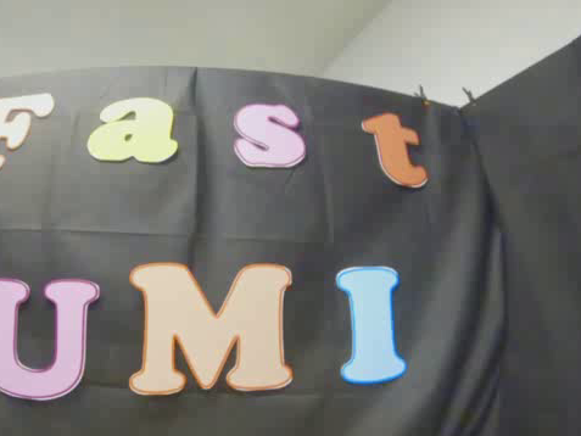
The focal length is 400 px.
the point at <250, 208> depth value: 92 centimeters
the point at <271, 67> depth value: 194 centimeters
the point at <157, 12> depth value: 157 centimeters
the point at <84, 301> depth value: 73 centimeters
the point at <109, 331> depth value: 71 centimeters
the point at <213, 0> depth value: 159 centimeters
